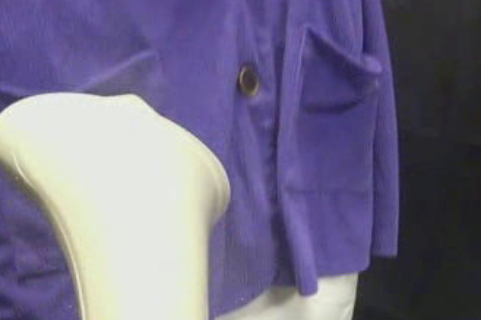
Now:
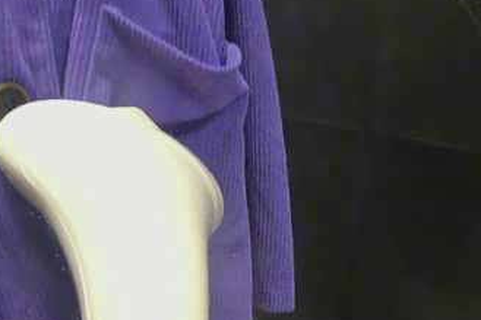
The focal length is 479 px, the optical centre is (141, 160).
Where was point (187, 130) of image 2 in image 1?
[342, 110]
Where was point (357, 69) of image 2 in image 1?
[438, 82]
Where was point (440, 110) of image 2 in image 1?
out of view
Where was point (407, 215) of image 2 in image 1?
[473, 207]
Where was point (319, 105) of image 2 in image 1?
[405, 112]
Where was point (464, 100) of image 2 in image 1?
out of view
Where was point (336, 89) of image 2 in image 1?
[420, 98]
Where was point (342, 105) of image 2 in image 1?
[424, 112]
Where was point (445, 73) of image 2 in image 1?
out of view
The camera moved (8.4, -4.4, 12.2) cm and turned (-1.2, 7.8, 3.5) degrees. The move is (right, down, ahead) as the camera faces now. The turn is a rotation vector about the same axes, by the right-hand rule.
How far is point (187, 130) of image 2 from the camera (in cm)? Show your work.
Same point in image 1: (342, 110)
Lens distortion: too large to triangulate
Depth: about 25.0 cm
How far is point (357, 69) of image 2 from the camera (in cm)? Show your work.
Same point in image 1: (438, 82)
Lens distortion: too large to triangulate
Depth: about 60.7 cm
